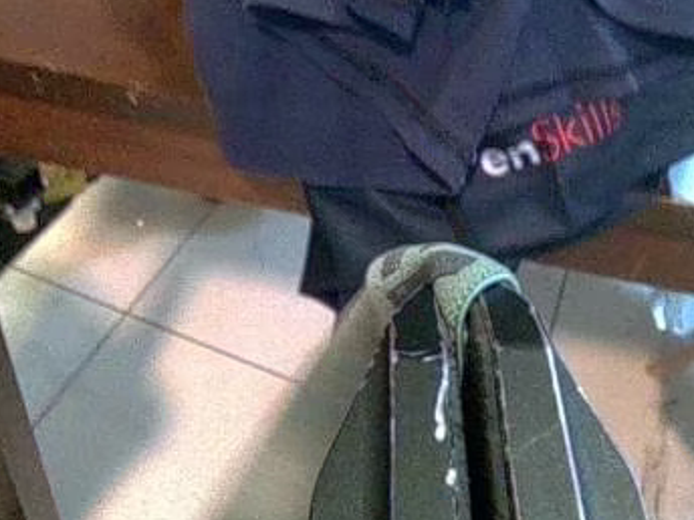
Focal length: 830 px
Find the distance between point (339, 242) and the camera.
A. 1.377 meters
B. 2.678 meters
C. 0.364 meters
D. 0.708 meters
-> C
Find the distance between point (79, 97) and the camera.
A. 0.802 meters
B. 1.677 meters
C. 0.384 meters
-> C
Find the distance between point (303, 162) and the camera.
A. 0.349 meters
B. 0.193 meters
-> A
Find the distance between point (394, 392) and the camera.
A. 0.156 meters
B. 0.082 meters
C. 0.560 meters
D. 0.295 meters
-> B
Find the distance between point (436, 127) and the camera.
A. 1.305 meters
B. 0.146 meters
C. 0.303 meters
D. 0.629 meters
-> C
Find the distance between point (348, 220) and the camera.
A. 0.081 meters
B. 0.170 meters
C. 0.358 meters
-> C
